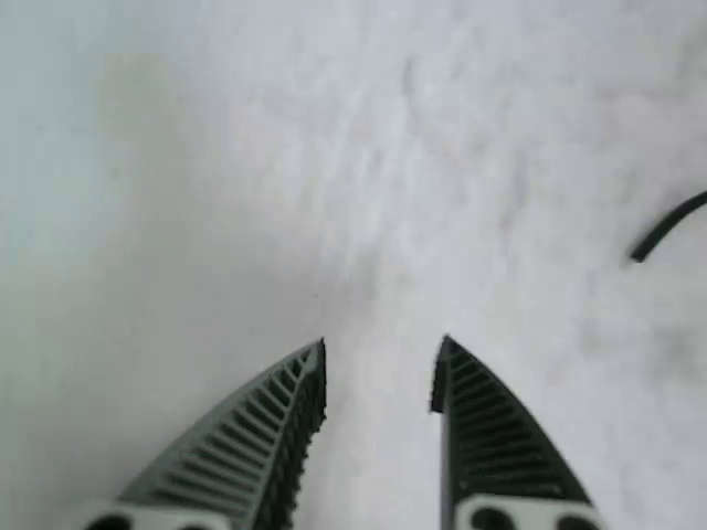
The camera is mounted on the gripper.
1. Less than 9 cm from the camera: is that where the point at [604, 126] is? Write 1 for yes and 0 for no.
0
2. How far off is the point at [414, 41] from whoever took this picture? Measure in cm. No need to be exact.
16 cm
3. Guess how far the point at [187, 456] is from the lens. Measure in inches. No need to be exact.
3 in
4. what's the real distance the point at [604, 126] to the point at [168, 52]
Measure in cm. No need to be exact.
14 cm
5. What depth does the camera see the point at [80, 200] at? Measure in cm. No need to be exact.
18 cm
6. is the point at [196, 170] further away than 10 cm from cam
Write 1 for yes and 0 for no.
1
